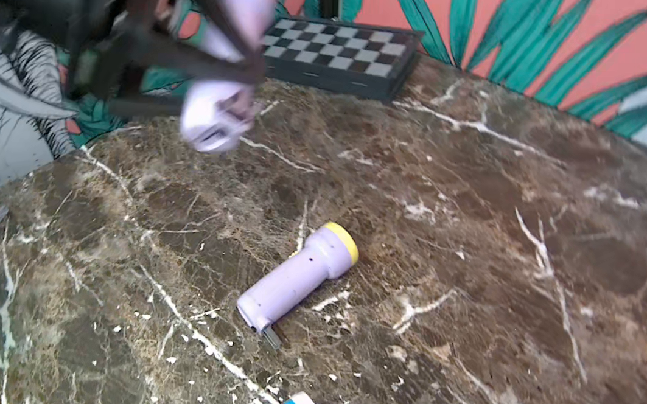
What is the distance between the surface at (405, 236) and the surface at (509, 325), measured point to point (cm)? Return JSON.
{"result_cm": 11.5}
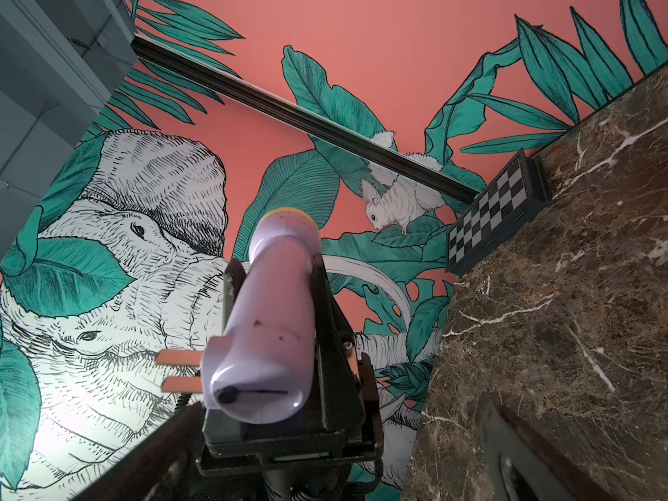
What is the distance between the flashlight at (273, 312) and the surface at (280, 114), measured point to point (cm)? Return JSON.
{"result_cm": 72.9}
